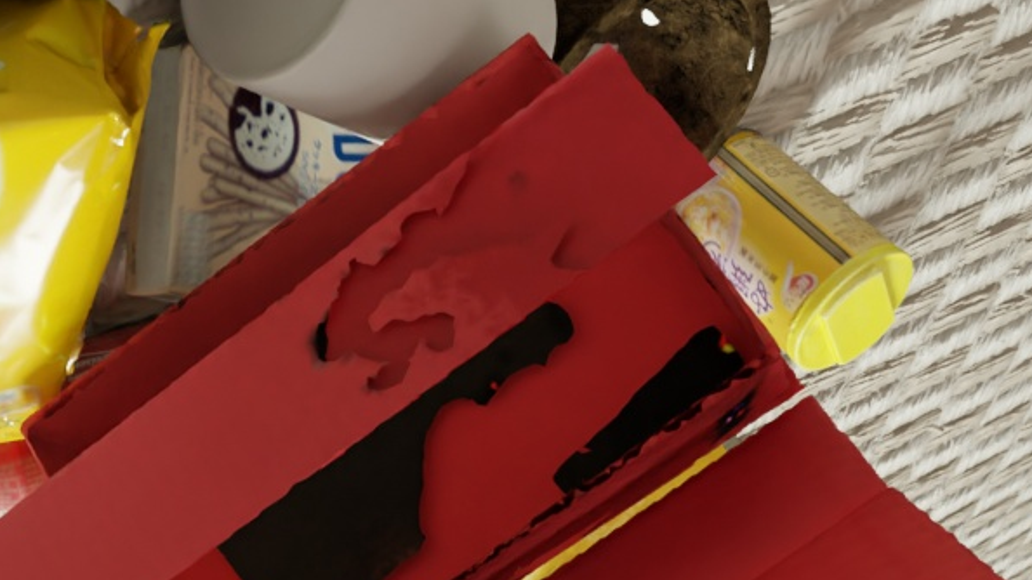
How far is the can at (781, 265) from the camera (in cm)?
73.7
